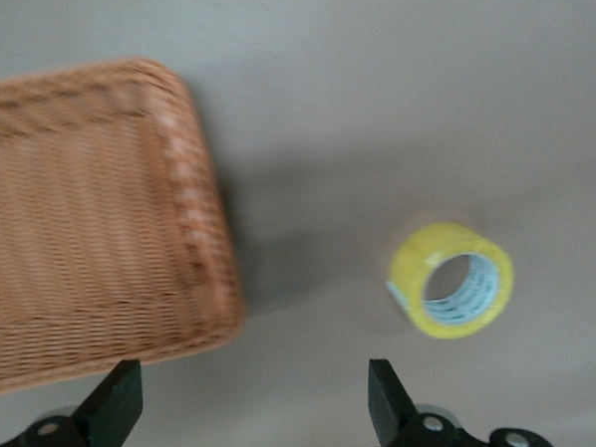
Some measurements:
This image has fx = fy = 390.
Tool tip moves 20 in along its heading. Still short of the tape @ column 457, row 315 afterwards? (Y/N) N
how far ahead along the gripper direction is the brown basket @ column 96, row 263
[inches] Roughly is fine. 8
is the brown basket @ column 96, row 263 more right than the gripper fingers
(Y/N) N
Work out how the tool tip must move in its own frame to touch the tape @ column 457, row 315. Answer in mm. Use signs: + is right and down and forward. [193, 54, 228]
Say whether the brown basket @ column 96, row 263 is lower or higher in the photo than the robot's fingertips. higher
